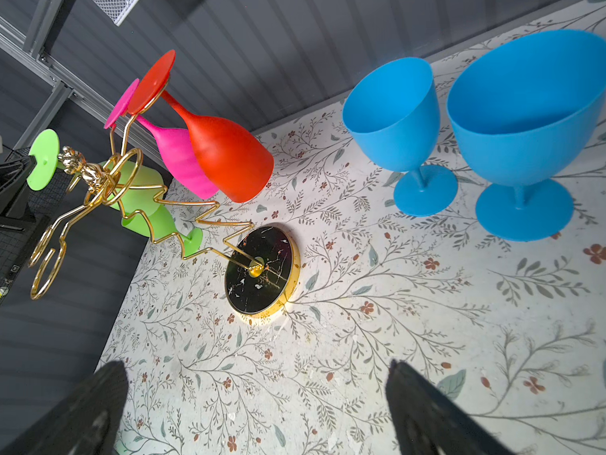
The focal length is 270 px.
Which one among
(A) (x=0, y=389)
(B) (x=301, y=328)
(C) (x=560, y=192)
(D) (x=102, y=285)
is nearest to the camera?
(C) (x=560, y=192)

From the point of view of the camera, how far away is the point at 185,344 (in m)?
0.505

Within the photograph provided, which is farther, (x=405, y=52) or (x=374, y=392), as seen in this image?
(x=405, y=52)

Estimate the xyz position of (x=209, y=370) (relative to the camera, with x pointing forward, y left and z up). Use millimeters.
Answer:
(450, 165, -232)

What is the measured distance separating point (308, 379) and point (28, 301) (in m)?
0.714

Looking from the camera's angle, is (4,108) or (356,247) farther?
(4,108)

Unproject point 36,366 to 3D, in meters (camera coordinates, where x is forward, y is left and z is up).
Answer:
(0.572, 0.664, -0.329)

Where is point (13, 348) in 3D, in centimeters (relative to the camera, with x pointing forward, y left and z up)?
(53.5, 69.0, -27.3)

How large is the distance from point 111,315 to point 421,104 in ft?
2.938

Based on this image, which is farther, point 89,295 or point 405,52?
point 89,295

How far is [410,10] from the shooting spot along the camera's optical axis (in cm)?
46.2

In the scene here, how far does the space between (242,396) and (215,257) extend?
0.873 ft

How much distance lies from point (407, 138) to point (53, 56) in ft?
2.904

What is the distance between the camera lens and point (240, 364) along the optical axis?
0.423 m

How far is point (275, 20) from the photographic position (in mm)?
488

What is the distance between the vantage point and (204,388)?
17.25 inches

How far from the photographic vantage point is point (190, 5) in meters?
0.474

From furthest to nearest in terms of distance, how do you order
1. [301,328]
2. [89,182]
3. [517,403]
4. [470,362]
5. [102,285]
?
[102,285] > [301,328] > [470,362] > [517,403] > [89,182]

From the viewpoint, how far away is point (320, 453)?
321mm

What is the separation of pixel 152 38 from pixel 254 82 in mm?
236

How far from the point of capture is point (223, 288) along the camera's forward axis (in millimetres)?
516

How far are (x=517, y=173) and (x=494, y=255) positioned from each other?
12.1cm

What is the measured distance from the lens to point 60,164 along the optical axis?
237 millimetres
